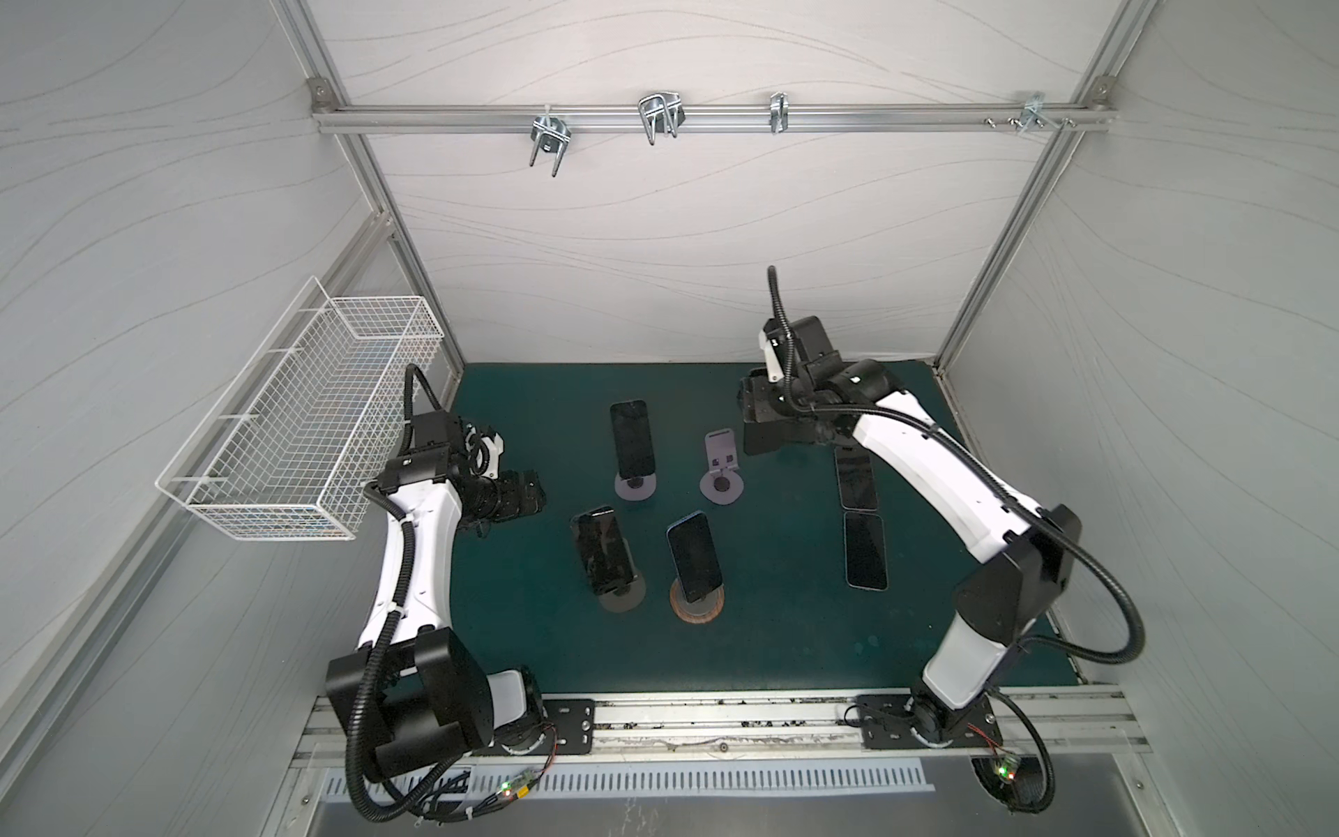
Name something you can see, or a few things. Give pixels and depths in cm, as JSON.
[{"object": "blue edged phone", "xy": [691, 546], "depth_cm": 78.4}, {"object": "aluminium cross rail", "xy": [1035, 117], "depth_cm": 79.2}, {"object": "back left black phone", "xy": [633, 443], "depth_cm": 96.0}, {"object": "grey round stand", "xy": [641, 489], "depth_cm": 102.4}, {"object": "small metal hook", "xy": [779, 118], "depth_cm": 80.2}, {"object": "dark grey round stand", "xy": [627, 598], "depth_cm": 87.9}]
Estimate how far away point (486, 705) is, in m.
0.462
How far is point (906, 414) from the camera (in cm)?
52.4
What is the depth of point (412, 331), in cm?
73.8
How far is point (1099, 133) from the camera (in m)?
0.822
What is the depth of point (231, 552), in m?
0.643
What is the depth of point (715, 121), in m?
0.817
